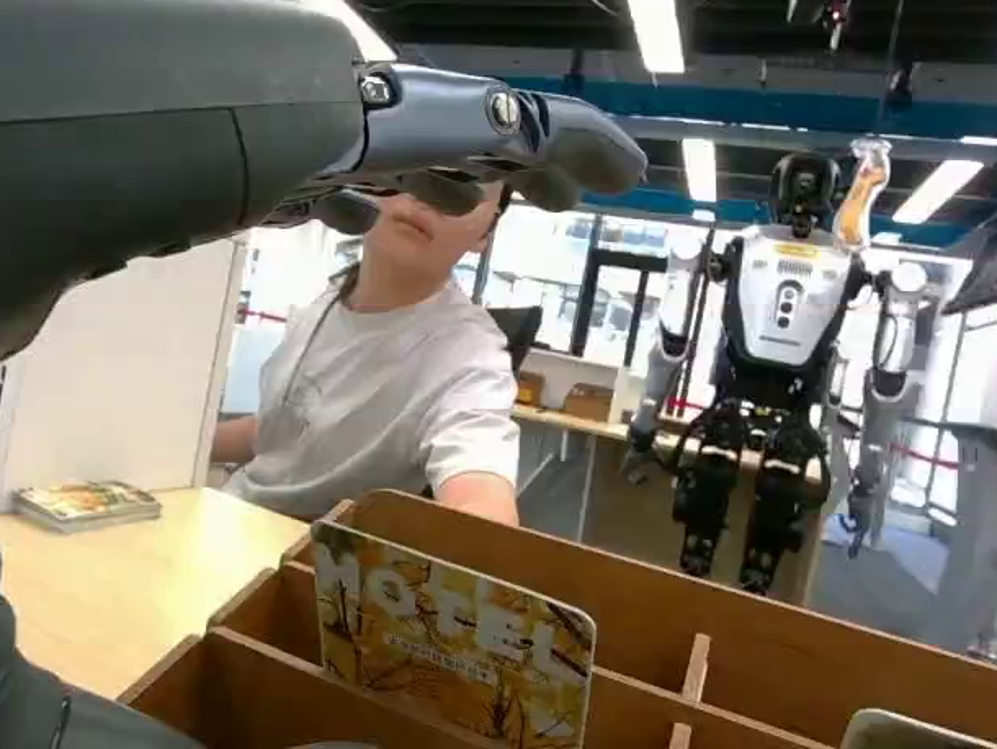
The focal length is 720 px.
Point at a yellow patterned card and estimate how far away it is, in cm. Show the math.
Location: (447, 638)
Edges: (317, 596), (588, 693)
Size in the image = √((588 − 317)² + (693 − 596)²) = 288 px
Physical size ≈ 4.7 cm
Distance from the camera = focal length × physical size / size in the image = 720 × 4.7 / 288 = 11.8 cm
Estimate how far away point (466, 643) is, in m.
0.112
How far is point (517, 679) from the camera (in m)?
0.111
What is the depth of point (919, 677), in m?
0.135
